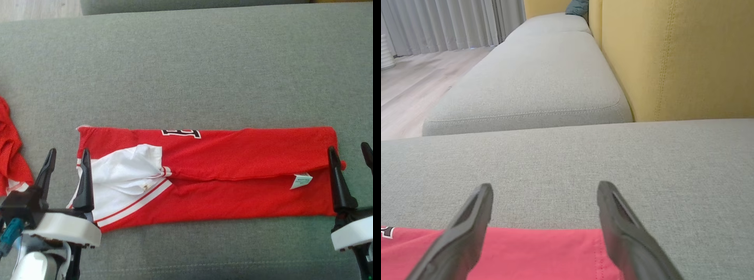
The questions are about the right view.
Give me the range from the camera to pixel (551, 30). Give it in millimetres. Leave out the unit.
1635
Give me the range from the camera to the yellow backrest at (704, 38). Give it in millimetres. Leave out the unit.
506
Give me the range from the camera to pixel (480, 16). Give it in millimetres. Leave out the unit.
3503
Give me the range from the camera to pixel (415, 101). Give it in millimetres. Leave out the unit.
1863
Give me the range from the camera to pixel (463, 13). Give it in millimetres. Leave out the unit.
3486
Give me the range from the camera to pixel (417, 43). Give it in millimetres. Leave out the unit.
3659
